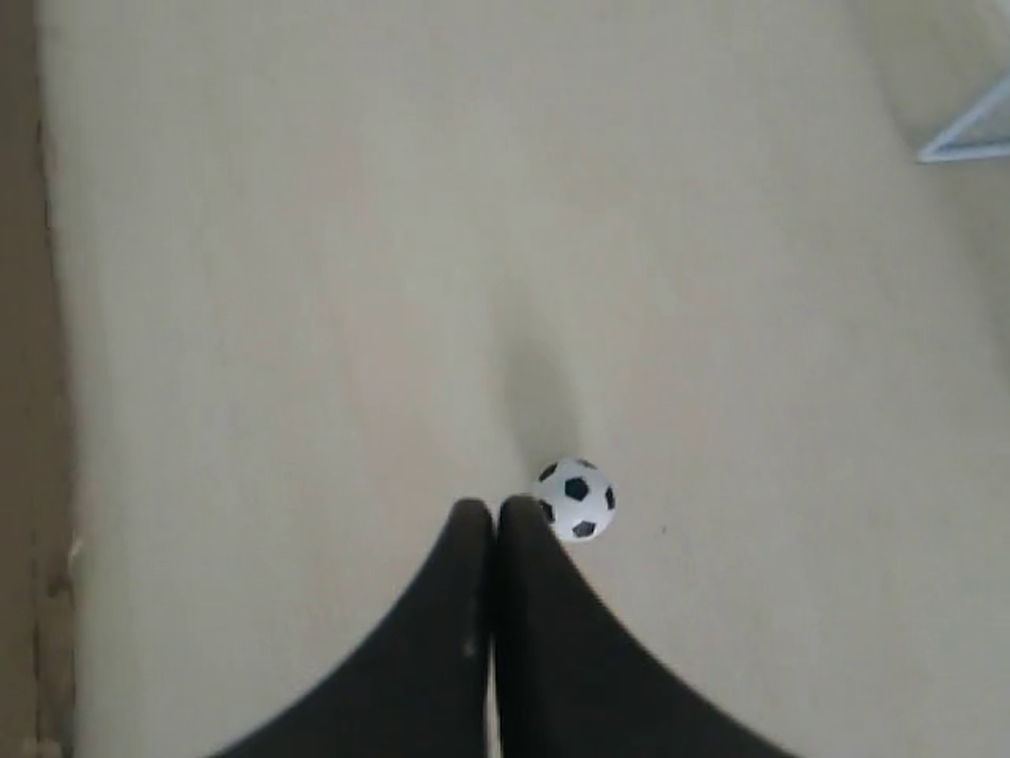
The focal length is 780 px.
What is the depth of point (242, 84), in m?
0.41
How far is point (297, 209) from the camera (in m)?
0.39
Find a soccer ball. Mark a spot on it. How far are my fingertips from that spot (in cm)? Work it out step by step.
Where the fingertips would meet: at (499, 553), depth: about 12.0 cm
Soccer ball: at (573, 490), depth: about 32.7 cm
Ahead = object depth - fingertip depth = 32.7 - 12.0 = 20.7 cm
Right of the fingertips: about 3.0 cm
Down from the fingertips: about 2.8 cm
Distance = sqrt(ahead^2 + right^2 + down^2) = sqrt(20.7^2 + 3.0^2 + 2.8^2) = 21.1 cm
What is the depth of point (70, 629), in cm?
30.8
